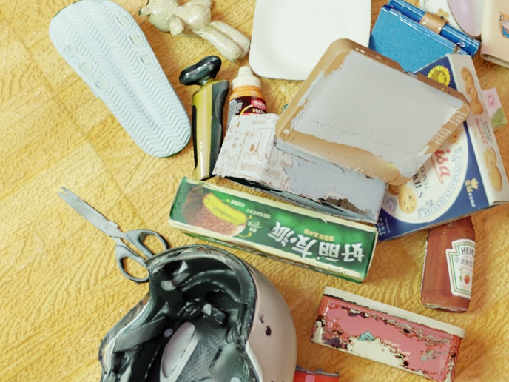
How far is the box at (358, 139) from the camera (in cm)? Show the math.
Opposite edges: (395, 61), (294, 195)
Physical size ~ 18.7 cm
Apparent size = sqrt((395 - 294)**2 + (195 - 61)**2) = 168 px
Focal length ~ 680 px
Depth = focal length * physical size / apparent size = 680 * 18.7 / 168 = 75.7 cm
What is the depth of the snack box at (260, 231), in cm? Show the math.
Opposite edges: (172, 201), (373, 256)
Physical size ~ 25.2 cm
Apparent size = sqrt((373 - 172)**2 + (256 - 201)**2) = 208 px
Depth = focal length * physical size / apparent size = 680 * 25.2 / 208 = 82.4 cm
